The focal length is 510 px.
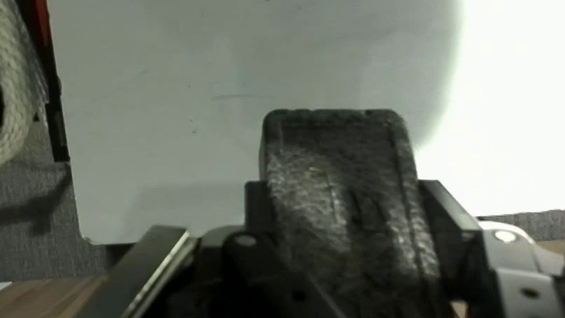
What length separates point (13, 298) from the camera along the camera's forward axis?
1104 mm

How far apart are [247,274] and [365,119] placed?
0.085 metres

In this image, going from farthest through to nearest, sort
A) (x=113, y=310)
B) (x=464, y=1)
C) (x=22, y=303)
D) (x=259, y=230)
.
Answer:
(x=22, y=303) > (x=464, y=1) > (x=259, y=230) > (x=113, y=310)

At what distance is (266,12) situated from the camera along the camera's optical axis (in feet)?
0.826

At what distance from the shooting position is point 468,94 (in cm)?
24.8

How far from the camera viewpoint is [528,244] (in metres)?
0.127

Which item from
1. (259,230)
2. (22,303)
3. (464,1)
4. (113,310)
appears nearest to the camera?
(113,310)

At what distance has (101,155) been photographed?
0.264 metres

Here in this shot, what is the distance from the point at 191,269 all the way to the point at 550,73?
0.675 ft

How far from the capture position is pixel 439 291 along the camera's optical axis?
138 mm

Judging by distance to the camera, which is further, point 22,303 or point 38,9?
point 22,303

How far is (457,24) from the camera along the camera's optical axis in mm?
247

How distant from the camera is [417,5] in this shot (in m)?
0.247

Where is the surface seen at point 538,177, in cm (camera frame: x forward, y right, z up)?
(24.9, 12.1, -0.9)

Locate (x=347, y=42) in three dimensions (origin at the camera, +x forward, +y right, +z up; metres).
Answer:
(0.250, 0.031, 0.057)

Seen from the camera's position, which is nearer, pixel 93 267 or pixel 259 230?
pixel 259 230

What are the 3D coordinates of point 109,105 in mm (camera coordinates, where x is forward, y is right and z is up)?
(261, -90, 28)

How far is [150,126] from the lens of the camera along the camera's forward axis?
26.1cm

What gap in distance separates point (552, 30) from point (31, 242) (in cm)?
126.8

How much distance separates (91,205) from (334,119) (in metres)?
0.156

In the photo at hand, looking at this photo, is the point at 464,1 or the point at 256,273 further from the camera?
the point at 464,1

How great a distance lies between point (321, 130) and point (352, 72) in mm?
90
